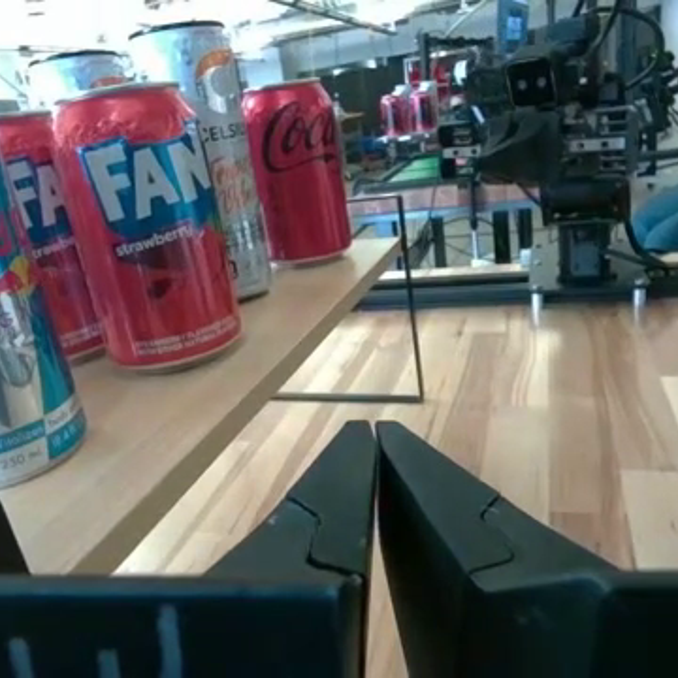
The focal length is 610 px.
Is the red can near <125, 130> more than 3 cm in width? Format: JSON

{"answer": true}

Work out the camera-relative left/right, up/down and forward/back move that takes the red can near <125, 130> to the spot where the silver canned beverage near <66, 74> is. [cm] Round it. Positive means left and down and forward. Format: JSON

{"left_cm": 7, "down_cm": -7, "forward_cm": 10}

